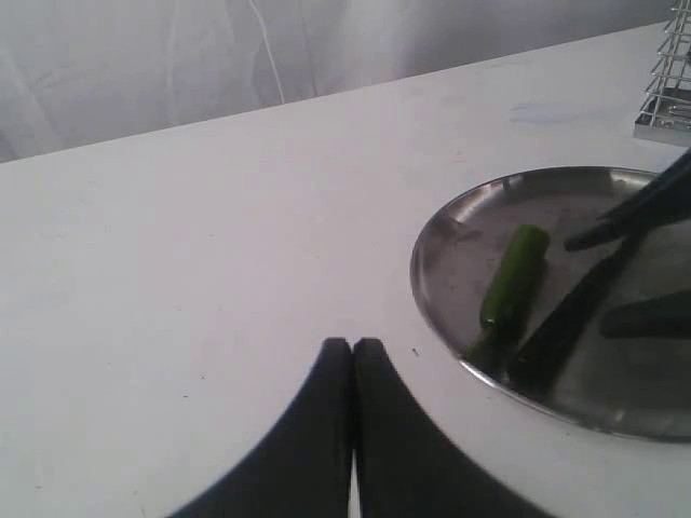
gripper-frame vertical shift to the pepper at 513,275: down by 7.0 cm
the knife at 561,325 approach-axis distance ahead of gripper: 17.4 cm
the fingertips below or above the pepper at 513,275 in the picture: below
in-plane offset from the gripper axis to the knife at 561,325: right by 12.6 cm, down by 8.8 cm
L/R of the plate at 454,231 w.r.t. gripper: right
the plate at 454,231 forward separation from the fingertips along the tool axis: 27.4 cm
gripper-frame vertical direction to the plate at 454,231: down
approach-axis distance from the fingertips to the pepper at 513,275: 20.5 cm
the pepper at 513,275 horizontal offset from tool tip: right by 10.5 cm
